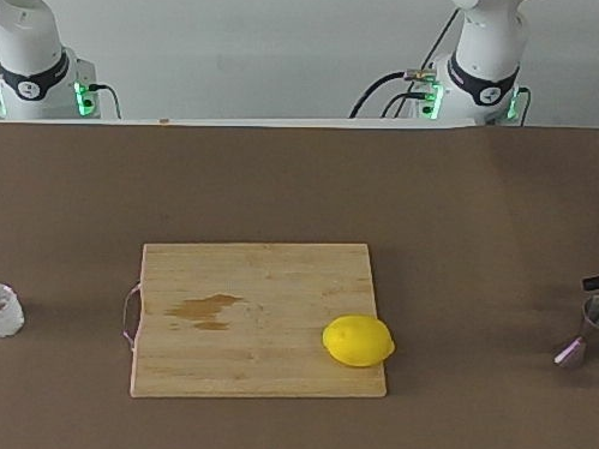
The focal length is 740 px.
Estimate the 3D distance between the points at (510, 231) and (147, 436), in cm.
62.0
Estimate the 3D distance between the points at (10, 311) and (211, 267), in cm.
28.2
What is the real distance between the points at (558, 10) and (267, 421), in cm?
142.2
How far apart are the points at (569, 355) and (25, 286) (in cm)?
75.6
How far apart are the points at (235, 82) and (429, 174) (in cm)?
92.1
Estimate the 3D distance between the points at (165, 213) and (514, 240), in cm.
53.1
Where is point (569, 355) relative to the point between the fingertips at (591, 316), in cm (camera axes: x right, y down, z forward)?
0.2, 5.8, 6.5
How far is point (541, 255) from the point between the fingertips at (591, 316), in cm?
18.7
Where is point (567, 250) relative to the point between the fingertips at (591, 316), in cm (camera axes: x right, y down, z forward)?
4.8, -8.5, 17.7
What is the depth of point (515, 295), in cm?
104.8
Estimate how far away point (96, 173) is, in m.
1.18
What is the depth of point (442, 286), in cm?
106.3
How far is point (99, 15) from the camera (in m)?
1.81
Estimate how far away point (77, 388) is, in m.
0.96
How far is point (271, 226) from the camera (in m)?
1.13
